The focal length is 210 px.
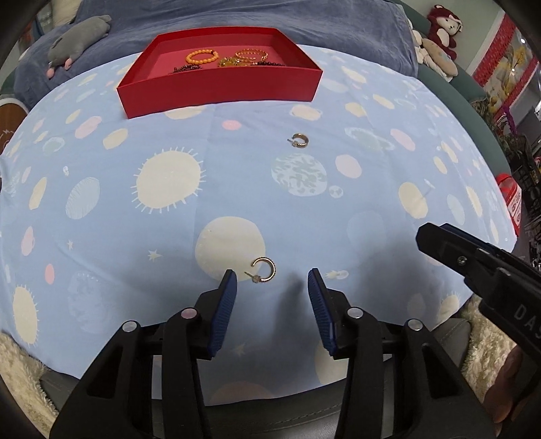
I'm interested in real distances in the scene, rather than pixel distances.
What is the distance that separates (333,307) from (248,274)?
0.07 metres

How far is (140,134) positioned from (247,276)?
0.609ft

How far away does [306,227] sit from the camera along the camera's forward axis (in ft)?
0.53

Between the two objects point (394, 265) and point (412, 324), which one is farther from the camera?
point (394, 265)

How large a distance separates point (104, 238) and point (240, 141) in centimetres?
15.3

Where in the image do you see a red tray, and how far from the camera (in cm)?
[216, 91], 19.8 cm

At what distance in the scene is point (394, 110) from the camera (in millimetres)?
284

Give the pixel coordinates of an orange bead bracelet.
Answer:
(201, 56)

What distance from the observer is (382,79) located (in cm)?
35.5

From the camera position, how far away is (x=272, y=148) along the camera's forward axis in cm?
19.2

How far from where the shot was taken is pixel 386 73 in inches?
15.46

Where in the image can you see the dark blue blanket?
(304, 20)

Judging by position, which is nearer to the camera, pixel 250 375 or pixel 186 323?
pixel 186 323

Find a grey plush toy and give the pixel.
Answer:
(79, 36)

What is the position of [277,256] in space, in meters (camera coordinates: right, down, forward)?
(0.005, 0.027, 0.148)

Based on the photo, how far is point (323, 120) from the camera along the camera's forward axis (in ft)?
0.74

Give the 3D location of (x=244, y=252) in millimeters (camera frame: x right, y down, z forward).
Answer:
(-19, 23, 146)

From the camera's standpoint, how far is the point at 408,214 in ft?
0.61

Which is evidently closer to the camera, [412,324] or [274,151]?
[412,324]

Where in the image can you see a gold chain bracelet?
[252, 54]

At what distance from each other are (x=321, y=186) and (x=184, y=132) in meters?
0.15

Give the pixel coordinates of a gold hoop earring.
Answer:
(264,270)

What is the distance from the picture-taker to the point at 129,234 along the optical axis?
137 millimetres
